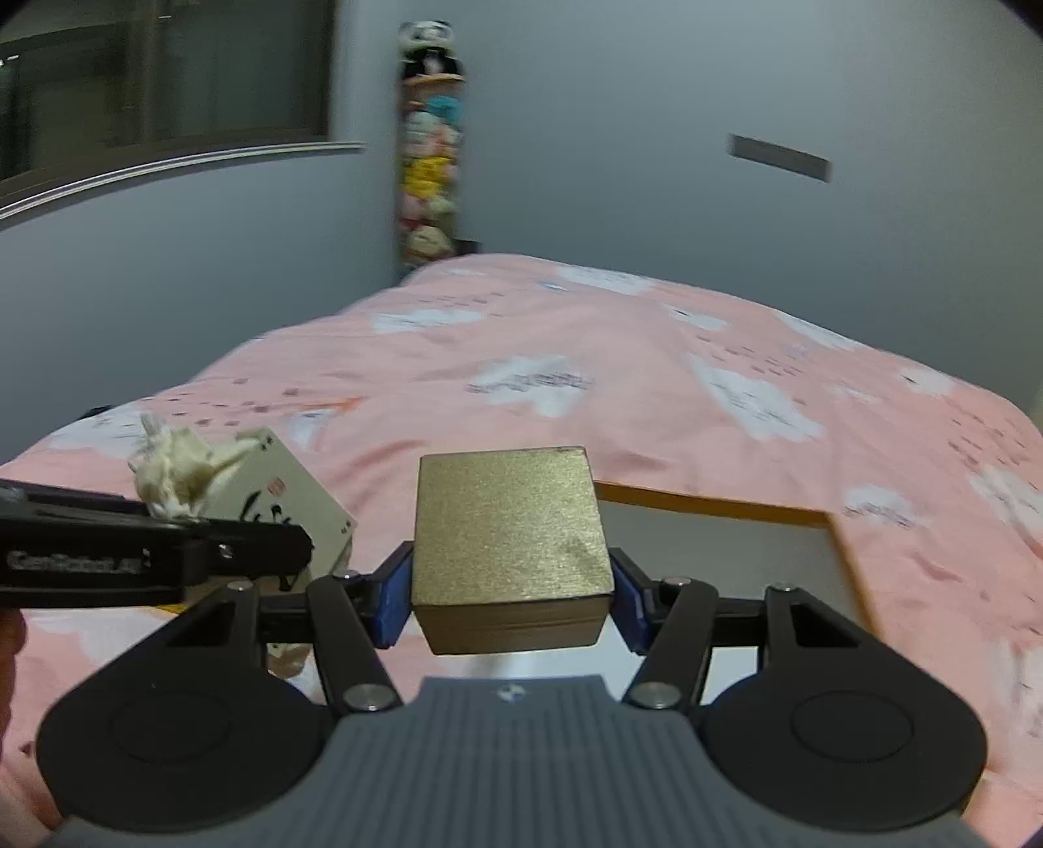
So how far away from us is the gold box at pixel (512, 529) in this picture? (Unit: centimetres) Roughly 13.0 centimetres.
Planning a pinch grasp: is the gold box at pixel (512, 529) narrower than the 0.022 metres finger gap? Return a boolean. False
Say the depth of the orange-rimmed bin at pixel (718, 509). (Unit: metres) Roughly 0.334 metres.
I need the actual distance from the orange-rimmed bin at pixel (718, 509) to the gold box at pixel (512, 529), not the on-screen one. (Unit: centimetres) Roughly 25.5 centimetres.
